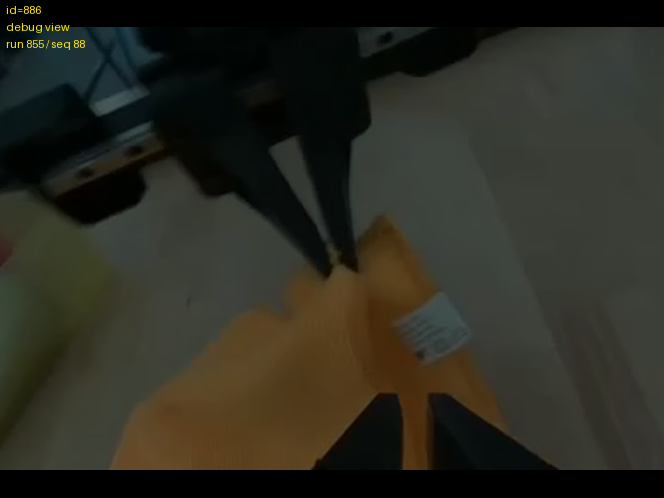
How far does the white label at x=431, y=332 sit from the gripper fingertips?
approx. 2.5 in
